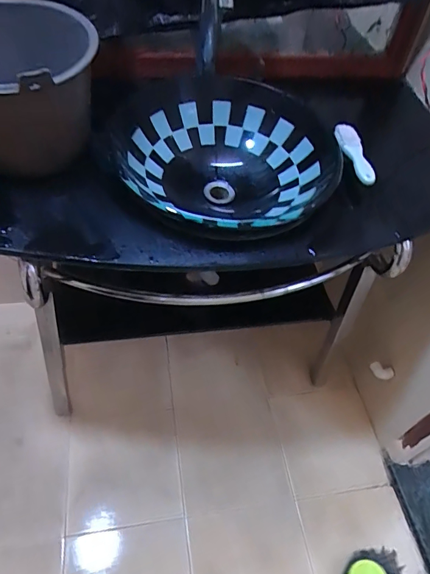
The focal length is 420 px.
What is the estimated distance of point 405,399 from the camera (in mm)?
1159

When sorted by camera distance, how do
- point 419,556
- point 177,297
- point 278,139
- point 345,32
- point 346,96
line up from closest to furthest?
point 177,297, point 278,139, point 346,96, point 419,556, point 345,32

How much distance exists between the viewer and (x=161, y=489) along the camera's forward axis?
3.785ft

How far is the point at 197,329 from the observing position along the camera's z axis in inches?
41.56

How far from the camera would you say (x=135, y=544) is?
1.065m

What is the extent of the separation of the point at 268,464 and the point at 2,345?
37.03 inches

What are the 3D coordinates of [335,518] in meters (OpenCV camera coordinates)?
(0.321, 0.617, 1.132)

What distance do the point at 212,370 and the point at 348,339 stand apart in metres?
0.418

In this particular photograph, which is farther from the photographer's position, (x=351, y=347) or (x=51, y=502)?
(x=351, y=347)

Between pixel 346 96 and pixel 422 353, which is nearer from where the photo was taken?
pixel 346 96

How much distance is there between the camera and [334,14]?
1.205 metres

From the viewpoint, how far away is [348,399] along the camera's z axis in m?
1.314

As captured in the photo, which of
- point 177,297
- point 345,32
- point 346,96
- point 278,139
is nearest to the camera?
point 177,297

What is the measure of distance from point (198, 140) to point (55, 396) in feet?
2.690

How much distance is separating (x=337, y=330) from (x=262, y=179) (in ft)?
1.758

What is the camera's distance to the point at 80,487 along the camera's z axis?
1.133 m

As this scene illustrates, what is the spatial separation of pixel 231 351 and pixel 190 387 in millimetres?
161

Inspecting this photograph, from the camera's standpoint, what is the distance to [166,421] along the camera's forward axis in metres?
1.252

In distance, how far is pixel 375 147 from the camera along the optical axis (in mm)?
968

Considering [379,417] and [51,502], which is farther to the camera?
[379,417]

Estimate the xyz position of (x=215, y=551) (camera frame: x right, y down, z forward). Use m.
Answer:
(0.001, 0.669, 1.072)

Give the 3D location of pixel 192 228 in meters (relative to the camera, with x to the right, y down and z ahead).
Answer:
(-0.036, -0.093, 0.674)

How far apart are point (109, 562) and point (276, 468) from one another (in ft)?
1.602
